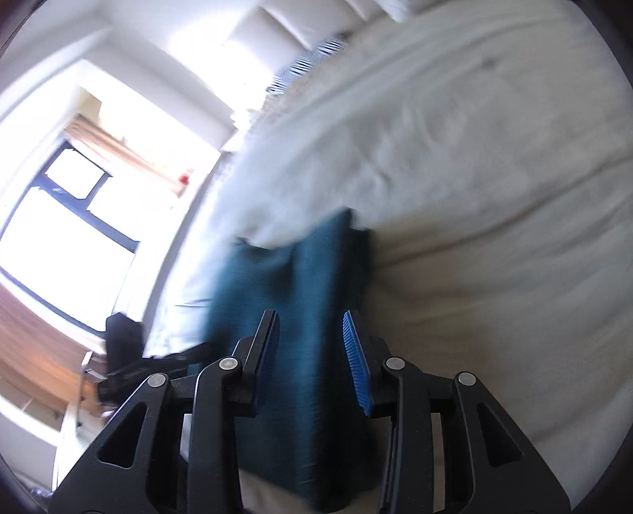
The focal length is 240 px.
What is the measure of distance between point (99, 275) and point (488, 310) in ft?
10.828

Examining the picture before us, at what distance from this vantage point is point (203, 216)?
0.776 m

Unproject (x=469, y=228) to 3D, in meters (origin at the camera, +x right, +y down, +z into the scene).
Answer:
(0.118, -0.020, 0.154)

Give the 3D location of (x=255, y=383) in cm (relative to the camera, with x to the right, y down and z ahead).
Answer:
(-1.8, 4.1, 7.2)

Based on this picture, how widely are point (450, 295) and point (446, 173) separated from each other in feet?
0.362

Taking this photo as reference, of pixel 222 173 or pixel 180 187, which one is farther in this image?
pixel 180 187

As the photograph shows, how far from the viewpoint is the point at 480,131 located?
6.95 inches

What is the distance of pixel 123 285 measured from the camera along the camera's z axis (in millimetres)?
2212

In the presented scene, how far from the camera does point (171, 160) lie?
246.8 cm

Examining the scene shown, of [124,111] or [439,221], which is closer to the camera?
[439,221]

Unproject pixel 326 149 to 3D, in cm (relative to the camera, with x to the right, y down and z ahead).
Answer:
(2.7, -17.1, 36.9)

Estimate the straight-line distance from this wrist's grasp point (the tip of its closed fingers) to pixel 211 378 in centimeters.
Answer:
7.0

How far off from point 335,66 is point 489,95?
828 millimetres

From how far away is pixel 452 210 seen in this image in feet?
0.557

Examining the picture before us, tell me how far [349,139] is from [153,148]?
2963mm

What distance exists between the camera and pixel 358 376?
79mm

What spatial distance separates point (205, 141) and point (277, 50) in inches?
46.43

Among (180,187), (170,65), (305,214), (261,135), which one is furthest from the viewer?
(180,187)

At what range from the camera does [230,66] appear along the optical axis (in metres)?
1.739

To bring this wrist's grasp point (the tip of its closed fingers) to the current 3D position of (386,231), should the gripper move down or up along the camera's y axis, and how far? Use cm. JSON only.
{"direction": "up", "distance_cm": 5.9}

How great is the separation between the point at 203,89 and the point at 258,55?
2.902 ft

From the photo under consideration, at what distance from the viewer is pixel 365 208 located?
9.61 inches

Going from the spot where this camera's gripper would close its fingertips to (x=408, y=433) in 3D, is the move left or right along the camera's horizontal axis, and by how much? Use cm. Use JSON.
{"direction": "right", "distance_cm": 2.4}

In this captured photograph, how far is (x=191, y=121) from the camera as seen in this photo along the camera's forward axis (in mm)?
2037

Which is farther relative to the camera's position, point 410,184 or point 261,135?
point 261,135

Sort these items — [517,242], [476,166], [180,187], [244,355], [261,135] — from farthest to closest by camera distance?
[180,187], [261,135], [476,166], [517,242], [244,355]

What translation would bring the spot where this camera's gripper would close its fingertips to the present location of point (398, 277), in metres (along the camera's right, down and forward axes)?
(0.070, -0.019, 0.060)
